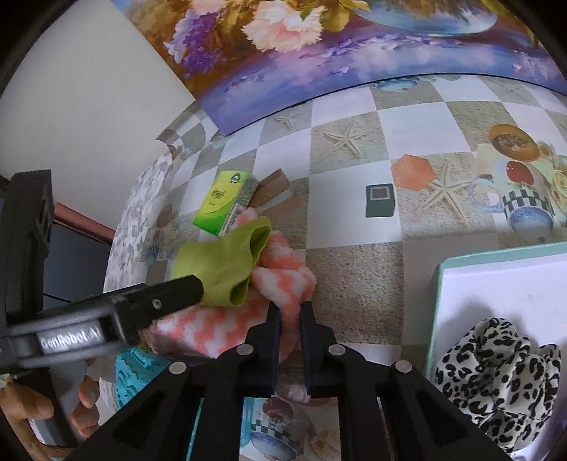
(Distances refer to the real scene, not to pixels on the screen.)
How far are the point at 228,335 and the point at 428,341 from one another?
4.32 inches

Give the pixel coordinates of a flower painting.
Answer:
(354, 46)

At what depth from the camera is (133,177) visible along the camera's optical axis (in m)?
0.568

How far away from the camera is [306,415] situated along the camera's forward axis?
115 millimetres

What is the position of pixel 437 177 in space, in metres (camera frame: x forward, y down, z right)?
(0.114, -0.048, 0.100)

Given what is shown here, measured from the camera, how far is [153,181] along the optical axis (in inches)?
16.04

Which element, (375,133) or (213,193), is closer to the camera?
(375,133)

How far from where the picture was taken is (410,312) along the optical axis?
0.105m

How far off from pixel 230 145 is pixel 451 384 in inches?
12.49

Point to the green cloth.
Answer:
[220,262]

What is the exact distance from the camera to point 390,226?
0.125 meters

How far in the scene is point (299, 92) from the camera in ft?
0.652

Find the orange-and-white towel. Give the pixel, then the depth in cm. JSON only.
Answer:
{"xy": [284, 277], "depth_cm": 12.3}

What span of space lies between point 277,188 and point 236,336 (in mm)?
129

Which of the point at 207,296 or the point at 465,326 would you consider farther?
the point at 207,296

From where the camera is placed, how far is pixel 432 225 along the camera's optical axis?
110 mm

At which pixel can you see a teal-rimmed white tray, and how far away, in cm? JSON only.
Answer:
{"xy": [439, 284], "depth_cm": 7.6}

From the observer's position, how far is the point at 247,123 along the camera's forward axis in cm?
24.9

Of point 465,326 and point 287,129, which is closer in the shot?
point 465,326

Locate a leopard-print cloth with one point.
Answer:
[496,372]

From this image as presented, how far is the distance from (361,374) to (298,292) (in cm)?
6.5

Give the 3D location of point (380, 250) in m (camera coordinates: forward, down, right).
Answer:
(0.125, 0.000, 0.057)
